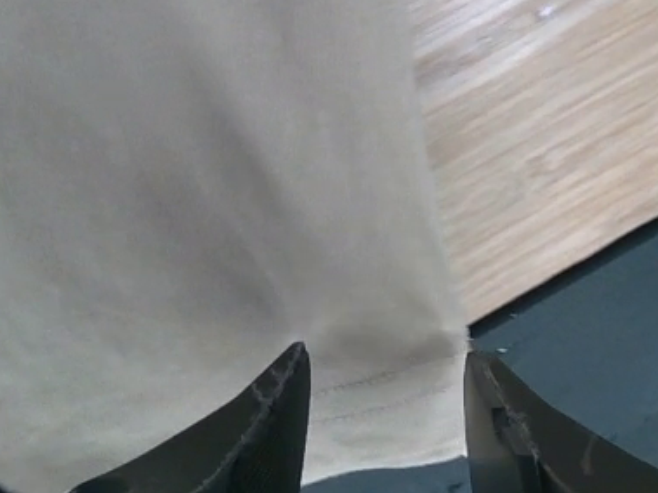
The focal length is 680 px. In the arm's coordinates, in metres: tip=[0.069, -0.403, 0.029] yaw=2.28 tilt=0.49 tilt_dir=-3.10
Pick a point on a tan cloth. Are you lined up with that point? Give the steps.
Tan cloth: at (139, 169)
Going straight down, the gripper lands at: (369, 322)
Gap right in the image ≈ -0.044 m
Gap up in the image ≈ 0.043 m
Image right, in the arm's axes = (cos(yaw), sin(yaw)) = (cos(2.28), sin(2.28)) = (-0.651, 0.759)
Image up, in the arm's axes = (-sin(yaw), cos(yaw)) = (-0.759, -0.651)
Move = gap right * image right + gap up * image up = -0.044 * (-0.651, 0.759) + 0.043 * (-0.759, -0.651) = (-0.004, -0.061) m
New position = tip + move = (0.069, -0.403) + (-0.004, -0.061) = (0.065, -0.464) m
Distance to move = sqrt((-0.004)^2 + (-0.061)^2) = 0.061 m
Lined up (within 0.02 m)? 0.061 >= 0.02, so no
